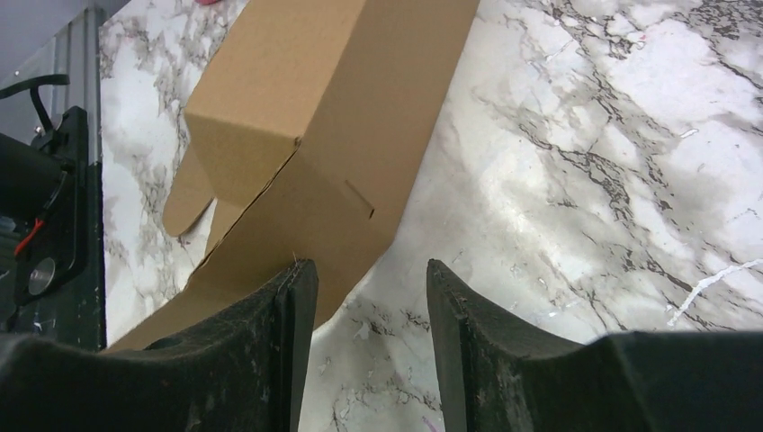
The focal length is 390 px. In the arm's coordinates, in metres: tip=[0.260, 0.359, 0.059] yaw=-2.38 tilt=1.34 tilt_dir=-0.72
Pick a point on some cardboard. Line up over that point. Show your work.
Cardboard: pixel (318, 94)
Spot straight below the gripper: (408, 295)
Offset right in the picture ≈ 0.004 m
Offset up in the picture ≈ 0.043 m
Picture right, in the arm's axes = (cos(yaw), sin(yaw)) = (cos(-2.38), sin(-2.38)) = (-0.724, -0.690)
Picture up, in the arm's axes = (-sin(yaw), cos(yaw)) = (0.690, -0.724)
Move = offset right × picture right + offset up × picture up = 0.004 × (-0.724, -0.690) + 0.043 × (0.690, -0.724) = (0.027, -0.034) m
Target = tip + move = (0.260, 0.359) + (0.027, -0.034) = (0.287, 0.325) m
Length of the move = √(0.027² + (-0.034)²) = 0.043 m
Lined up already (within 0.02 m)? 0.043 ≥ 0.02, so no
